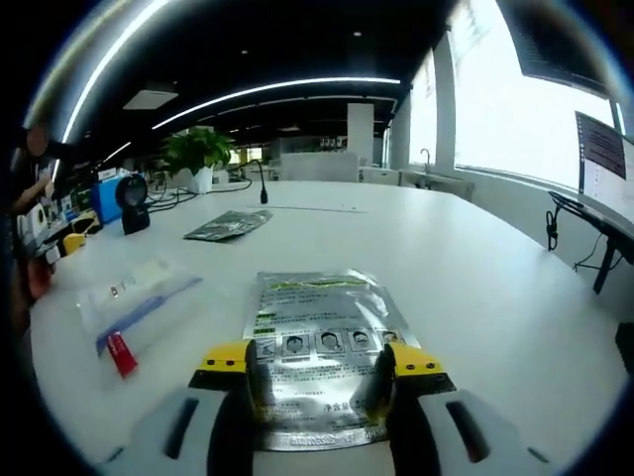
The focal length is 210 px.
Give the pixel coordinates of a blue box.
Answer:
(104, 198)

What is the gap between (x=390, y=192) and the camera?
74.0 centimetres

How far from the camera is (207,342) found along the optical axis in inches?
4.55

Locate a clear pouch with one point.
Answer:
[134, 302]

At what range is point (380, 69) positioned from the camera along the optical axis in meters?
2.720

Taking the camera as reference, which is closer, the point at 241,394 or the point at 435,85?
the point at 241,394

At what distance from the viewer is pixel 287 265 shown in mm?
225

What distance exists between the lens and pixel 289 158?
43.52 inches

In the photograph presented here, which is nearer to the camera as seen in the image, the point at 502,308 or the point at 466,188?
the point at 502,308

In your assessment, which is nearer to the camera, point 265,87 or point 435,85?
point 435,85

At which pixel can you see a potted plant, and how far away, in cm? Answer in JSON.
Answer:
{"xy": [198, 149], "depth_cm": 68.6}

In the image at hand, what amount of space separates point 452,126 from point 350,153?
142.2 cm

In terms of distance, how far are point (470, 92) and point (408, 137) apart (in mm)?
2652

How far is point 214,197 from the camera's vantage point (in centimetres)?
64.9

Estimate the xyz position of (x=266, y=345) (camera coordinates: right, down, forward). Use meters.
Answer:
(-0.038, 0.062, 0.115)

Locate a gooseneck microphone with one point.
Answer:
[261,183]

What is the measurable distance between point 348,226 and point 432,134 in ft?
9.020

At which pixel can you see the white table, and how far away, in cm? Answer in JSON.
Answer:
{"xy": [475, 268], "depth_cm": 22.6}

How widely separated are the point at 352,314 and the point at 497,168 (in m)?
1.470

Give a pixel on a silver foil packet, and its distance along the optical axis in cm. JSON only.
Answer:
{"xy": [319, 342], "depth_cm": 11.9}

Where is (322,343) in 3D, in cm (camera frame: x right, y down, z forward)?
(-0.4, 6.1, 11.8)

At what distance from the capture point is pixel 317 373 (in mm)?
98

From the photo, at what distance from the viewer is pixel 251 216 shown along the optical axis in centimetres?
38.7
